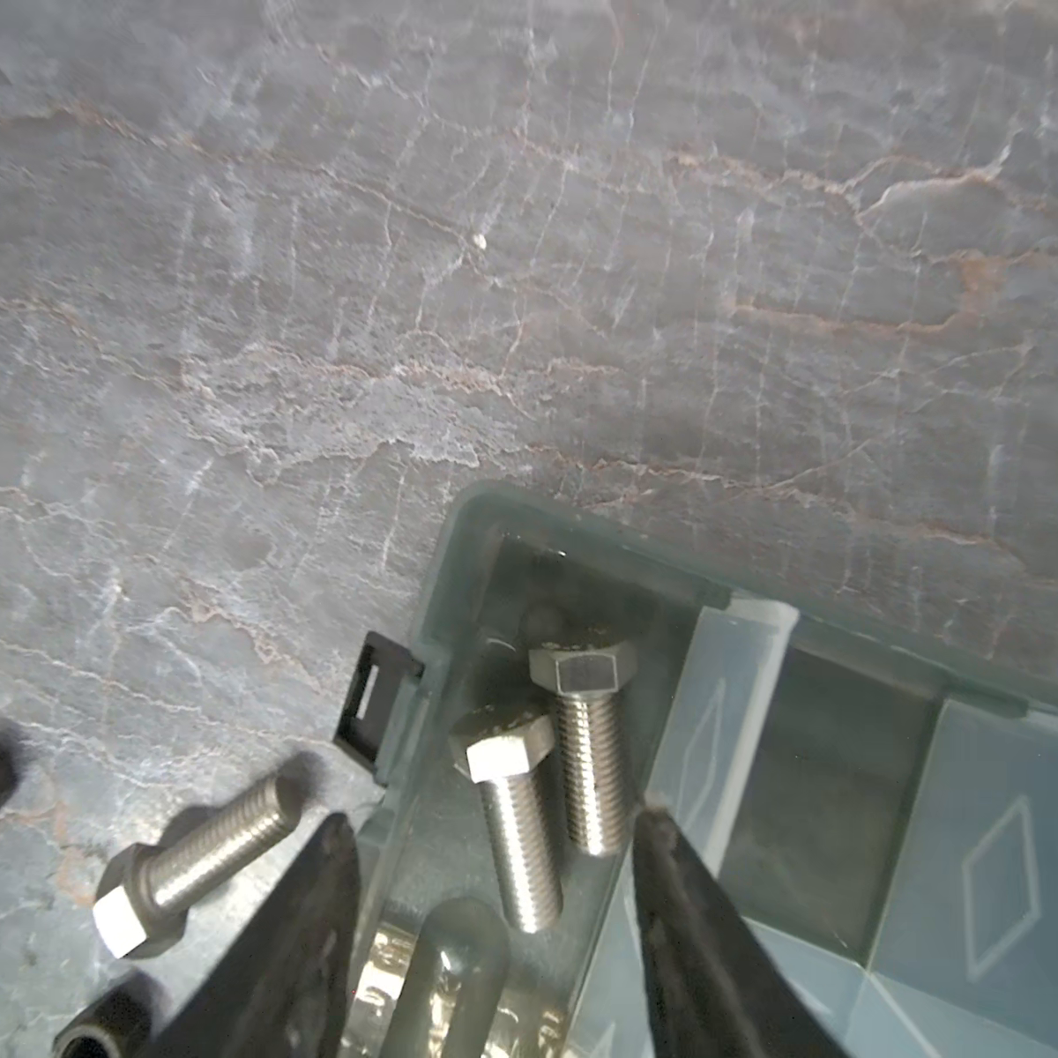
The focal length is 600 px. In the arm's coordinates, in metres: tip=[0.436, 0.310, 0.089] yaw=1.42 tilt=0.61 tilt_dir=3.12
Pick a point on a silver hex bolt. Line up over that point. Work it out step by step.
Silver hex bolt: at (502, 740)
Going straight down, the gripper lands at: (503, 776)
Error right in the picture: about 0.000 m
Error up in the picture: about 0.008 m
Picture right, in the arm's axes = (cos(yaw), sin(yaw)) = (cos(1.42), sin(1.42)) = (0.150, 0.989)
Picture up, in the arm's axes = (-sin(yaw), cos(yaw)) = (-0.989, 0.150)
Move = error right * picture right + error up * picture up = 0.000 * (0.150, 0.989) + 0.008 * (-0.989, 0.150) = (-0.008, 0.001) m
New position = tip + move = (0.436, 0.310) + (-0.008, 0.001) = (0.428, 0.311) m
Length of the move = sqrt((-0.008)^2 + 0.001^2) = 0.008 m
Lined up before the move (within 0.02 m)? 0.008 < 0.02, so yes
